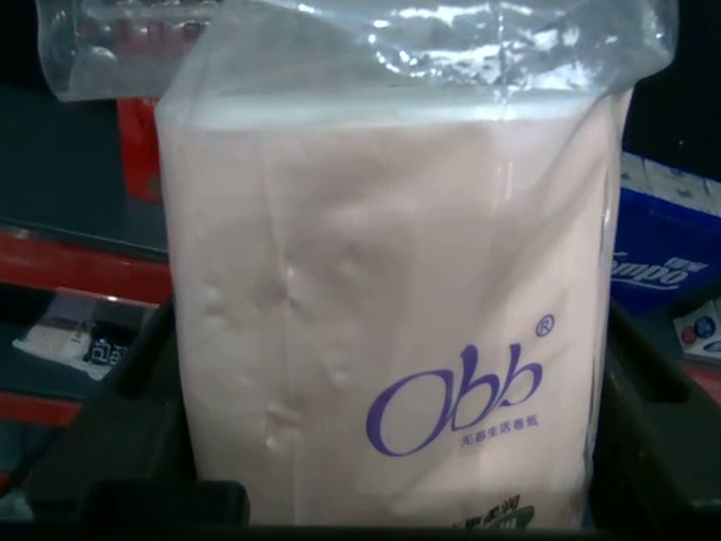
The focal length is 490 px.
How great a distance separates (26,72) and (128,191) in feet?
0.479

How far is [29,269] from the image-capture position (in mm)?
346

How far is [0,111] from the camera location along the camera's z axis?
0.380 metres

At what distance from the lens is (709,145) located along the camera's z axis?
1.187 ft

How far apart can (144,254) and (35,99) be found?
0.588 ft

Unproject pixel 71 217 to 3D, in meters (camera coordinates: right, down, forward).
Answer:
(-0.213, -0.039, 0.351)

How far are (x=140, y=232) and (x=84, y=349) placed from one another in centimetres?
39.6

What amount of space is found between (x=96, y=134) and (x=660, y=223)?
1.467ft

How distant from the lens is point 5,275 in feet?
1.134

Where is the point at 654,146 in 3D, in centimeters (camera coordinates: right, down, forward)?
(21.9, -9.2, 36.8)

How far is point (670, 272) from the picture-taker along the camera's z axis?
40.3 centimetres

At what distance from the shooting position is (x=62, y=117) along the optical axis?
396 millimetres

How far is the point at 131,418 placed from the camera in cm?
7.4

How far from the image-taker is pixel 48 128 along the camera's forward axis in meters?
0.386

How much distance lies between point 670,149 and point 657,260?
86mm

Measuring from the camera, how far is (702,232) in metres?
0.362

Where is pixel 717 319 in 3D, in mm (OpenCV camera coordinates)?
(328, 45, 456)
